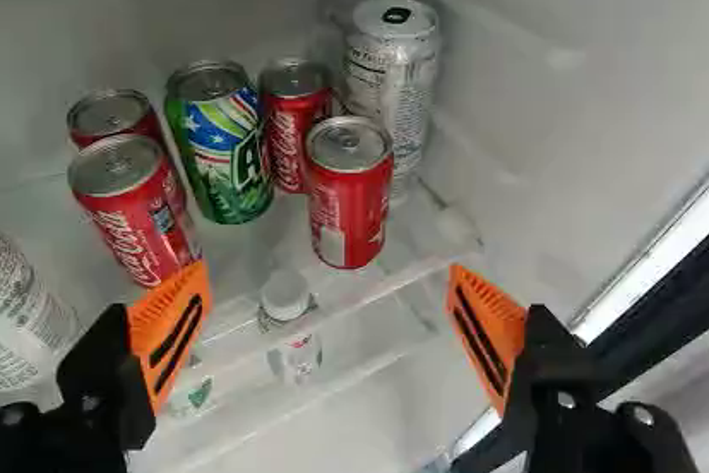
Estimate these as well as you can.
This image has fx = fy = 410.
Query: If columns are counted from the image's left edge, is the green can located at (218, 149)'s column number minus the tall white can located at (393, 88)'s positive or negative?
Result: Negative
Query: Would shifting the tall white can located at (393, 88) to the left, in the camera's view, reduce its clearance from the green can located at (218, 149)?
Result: Yes
